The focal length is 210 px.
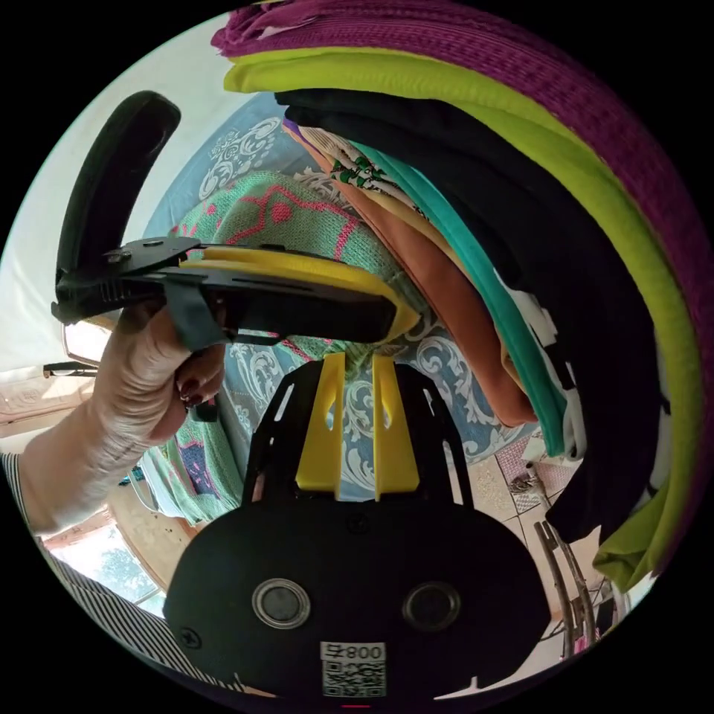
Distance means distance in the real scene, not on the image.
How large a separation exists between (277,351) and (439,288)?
0.20 metres

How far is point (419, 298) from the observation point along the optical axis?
0.19 metres

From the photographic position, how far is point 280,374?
0.26 m

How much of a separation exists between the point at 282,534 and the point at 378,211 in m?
0.23

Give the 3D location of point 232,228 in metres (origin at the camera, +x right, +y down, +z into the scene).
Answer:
(-0.159, -0.166, 0.199)

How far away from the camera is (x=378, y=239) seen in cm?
18.8

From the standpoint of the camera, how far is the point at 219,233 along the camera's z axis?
0.644 ft

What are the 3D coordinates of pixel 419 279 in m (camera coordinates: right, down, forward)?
(0.053, -0.074, 0.174)

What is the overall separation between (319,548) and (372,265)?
0.21 metres

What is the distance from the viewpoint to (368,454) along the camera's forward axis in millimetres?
229

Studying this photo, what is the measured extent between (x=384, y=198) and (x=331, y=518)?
0.622 feet

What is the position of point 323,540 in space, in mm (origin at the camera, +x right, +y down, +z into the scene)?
(-9, 44, 40)

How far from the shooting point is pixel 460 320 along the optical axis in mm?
162

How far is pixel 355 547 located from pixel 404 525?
0.01 m

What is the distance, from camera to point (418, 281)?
0.17 metres

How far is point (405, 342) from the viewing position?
0.21m

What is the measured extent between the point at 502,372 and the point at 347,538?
163mm

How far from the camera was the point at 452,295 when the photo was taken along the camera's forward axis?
0.16 m
